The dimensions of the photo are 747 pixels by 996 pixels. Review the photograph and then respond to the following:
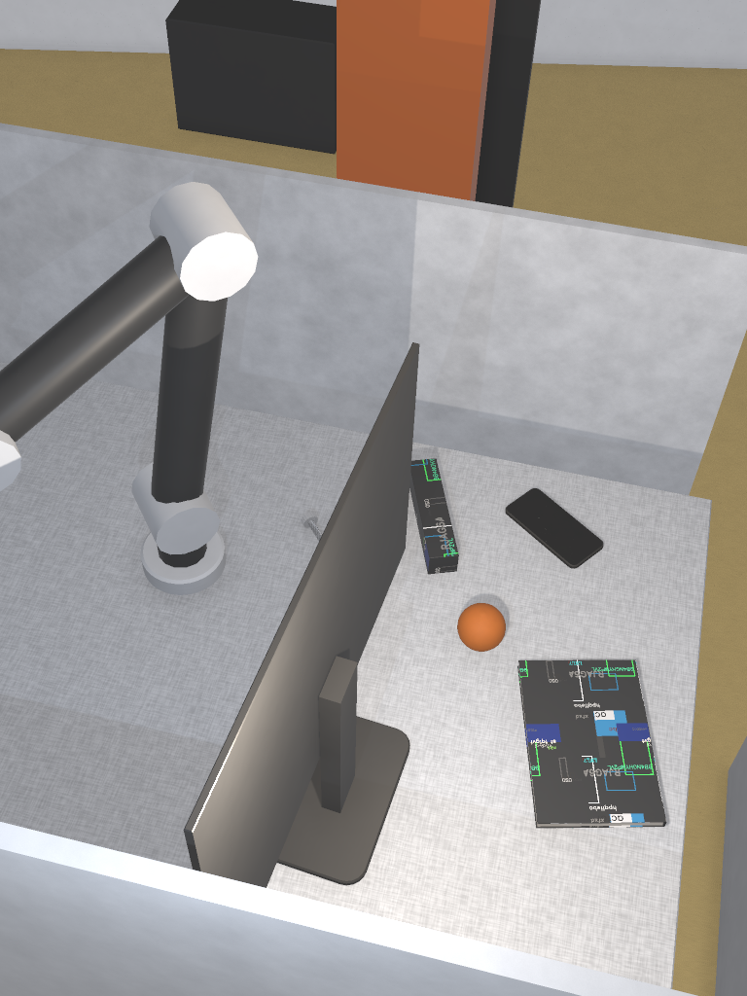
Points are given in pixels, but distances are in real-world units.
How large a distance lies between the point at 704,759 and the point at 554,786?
1061mm

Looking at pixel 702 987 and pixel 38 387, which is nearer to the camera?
pixel 38 387

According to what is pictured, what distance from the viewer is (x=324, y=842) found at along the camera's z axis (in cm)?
147.5

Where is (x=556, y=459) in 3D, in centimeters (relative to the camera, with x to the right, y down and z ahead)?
(34.4, -7.2, 225.5)

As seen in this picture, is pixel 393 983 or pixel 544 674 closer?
pixel 393 983

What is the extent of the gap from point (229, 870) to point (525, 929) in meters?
0.47

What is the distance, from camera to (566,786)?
5.006ft

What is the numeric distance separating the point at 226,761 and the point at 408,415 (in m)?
0.51

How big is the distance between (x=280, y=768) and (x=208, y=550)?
56.9 centimetres

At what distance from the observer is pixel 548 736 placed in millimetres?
1570

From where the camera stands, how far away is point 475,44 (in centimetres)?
259.9

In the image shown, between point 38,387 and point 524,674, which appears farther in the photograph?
point 524,674

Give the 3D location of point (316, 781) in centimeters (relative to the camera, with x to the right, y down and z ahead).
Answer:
(-7.2, 36.0, 152.7)

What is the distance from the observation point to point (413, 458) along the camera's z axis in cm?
189.5

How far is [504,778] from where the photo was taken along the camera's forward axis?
5.073ft

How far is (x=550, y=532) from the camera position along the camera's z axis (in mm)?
1795

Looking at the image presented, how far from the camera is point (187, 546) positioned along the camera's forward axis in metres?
1.65
